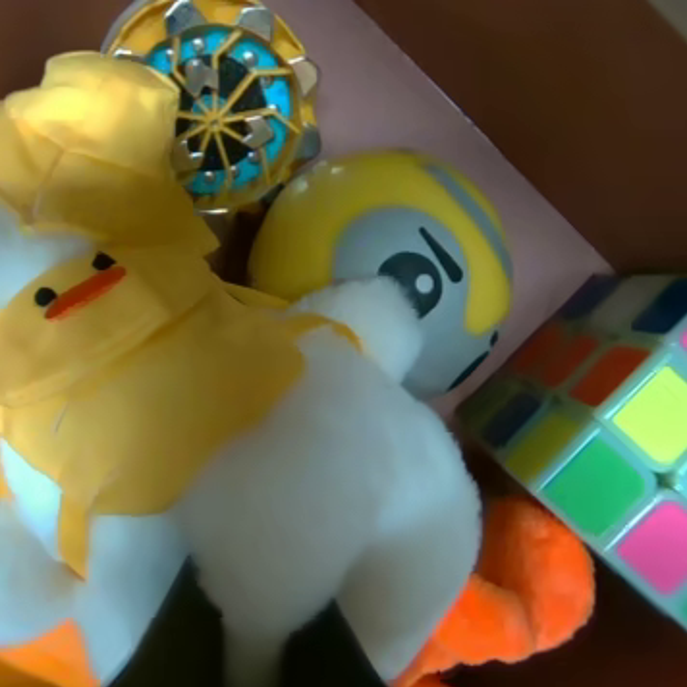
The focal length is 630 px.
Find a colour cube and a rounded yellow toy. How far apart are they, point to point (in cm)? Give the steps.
Colour cube: pixel (676, 421), depth ≈ 11.9 cm
Rounded yellow toy: pixel (381, 213), depth ≈ 12.7 cm
Offset across the image ≈ 6.9 cm
Depth offset = 12.7 - 11.9 = 0.8 cm
Straight-line distance = √(offset across the image² + depth offset²) = √(6.9² + 0.8²) = 6.9 cm
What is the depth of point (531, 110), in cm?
13.9
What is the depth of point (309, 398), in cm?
8.6
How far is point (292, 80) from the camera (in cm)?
14.0
